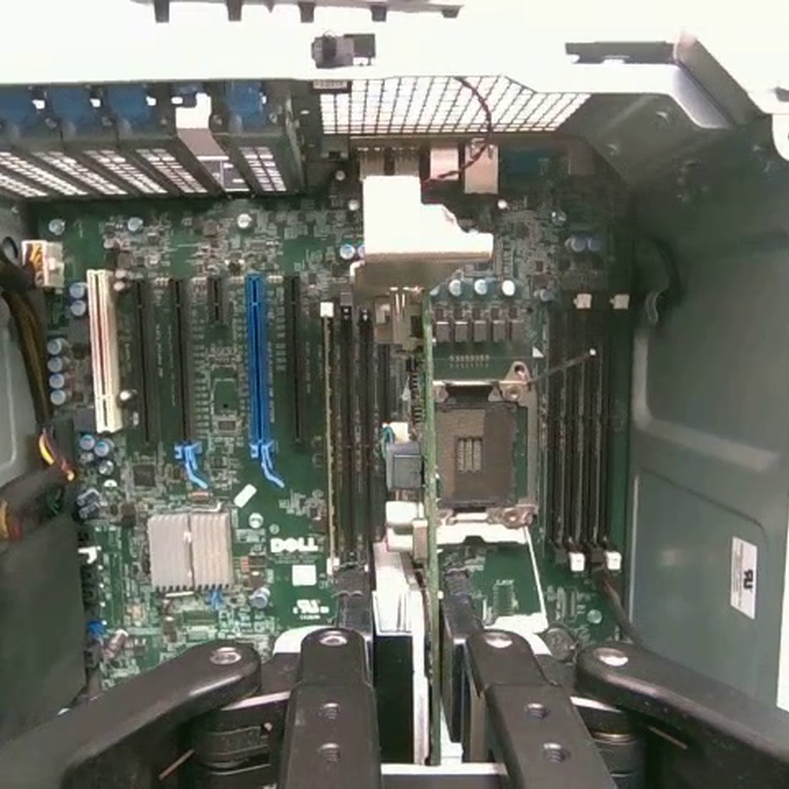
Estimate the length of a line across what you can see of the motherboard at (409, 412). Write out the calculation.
Physical size ≈ 30.6 cm
Opposite edges: (78, 443), (628, 392)
Size in the image = √((628 − 78)² + (443 − 392)²) = 552 px
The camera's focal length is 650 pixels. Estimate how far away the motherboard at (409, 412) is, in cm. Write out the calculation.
Depth = focal length × physical size ÷ size in the image = 650 × 30.6 ÷ 552 = 36.0 cm
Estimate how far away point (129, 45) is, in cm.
19.5
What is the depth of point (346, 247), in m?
0.349
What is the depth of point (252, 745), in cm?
9.7
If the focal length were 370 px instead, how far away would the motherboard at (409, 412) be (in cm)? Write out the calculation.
Depth = focal length × physical size ÷ size in the image = 370 × 30.6 ÷ 552 = 20.5 cm
